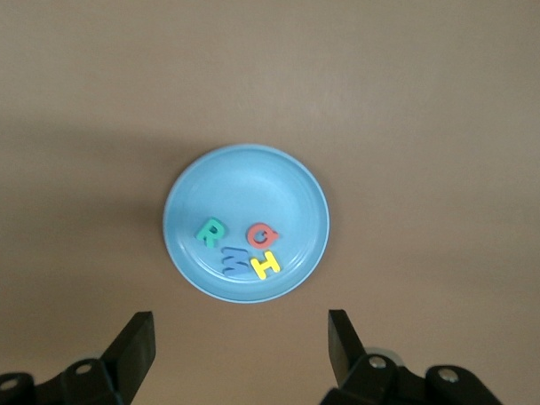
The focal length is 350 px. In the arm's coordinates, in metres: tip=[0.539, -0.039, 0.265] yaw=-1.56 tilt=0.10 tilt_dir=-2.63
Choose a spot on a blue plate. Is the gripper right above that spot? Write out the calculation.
Blue plate: at (247, 214)
Where the gripper would land: (242, 197)
Gap right in the image ≈ 0.006 m
Gap up in the image ≈ -0.022 m
Image right, in the arm's axes = (cos(yaw), sin(yaw)) = (cos(-1.56), sin(-1.56)) = (0.011, -1.000)
Image up, in the arm's axes = (-sin(yaw), cos(yaw)) = (1.000, 0.011)
Move = gap right * image right + gap up * image up = 0.006 * (0.011, -1.000) + (-0.022) * (1.000, 0.011) = (-0.022, -0.006) m
New position = tip + move = (0.539, -0.039) + (-0.022, -0.006) = (0.517, -0.045) m
Length of the move = sqrt((-0.022)^2 + (-0.006)^2) = 0.023 m
Lined up (within 0.02 m)? 0.023 >= 0.02, so no
